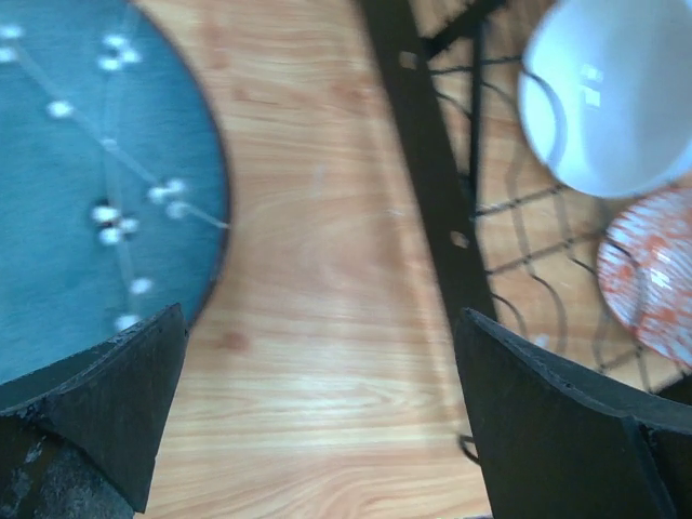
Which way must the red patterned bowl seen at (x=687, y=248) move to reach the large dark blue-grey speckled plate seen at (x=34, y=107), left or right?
left
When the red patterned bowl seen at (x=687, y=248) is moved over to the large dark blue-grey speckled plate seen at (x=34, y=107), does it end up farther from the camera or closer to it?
closer
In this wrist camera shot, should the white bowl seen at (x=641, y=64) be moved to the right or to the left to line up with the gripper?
left
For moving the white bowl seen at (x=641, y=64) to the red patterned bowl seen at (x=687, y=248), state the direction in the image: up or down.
down
